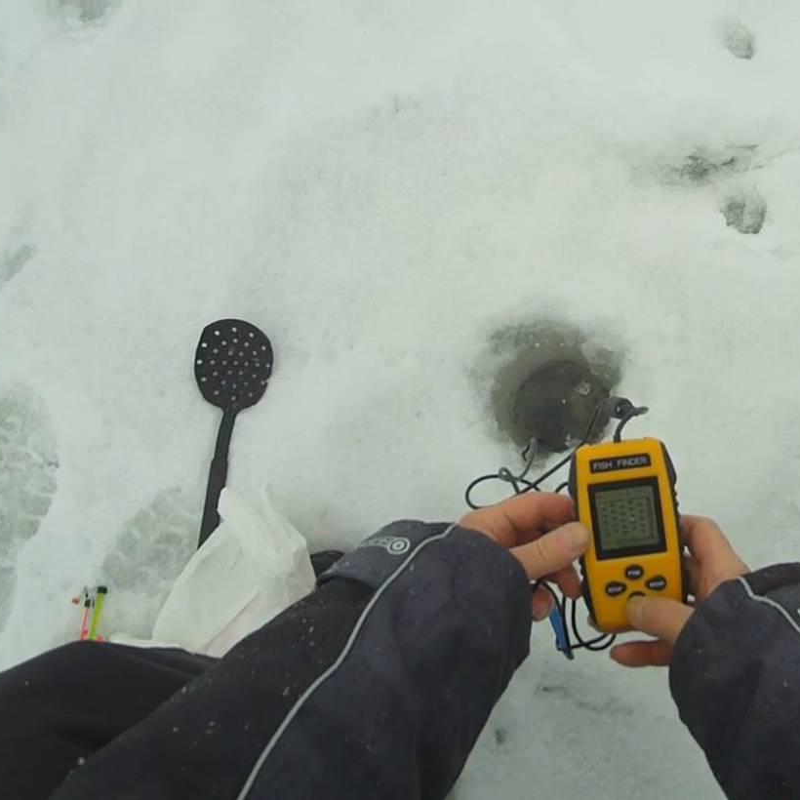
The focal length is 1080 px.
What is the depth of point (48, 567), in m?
1.16
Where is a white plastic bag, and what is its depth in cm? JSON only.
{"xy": [236, 579], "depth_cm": 109.0}
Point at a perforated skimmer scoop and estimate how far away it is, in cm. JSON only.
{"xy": [230, 393], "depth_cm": 117.7}
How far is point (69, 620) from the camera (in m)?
1.15
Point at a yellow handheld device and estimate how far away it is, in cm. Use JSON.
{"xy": [627, 526], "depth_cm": 88.5}
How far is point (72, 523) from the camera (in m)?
1.17
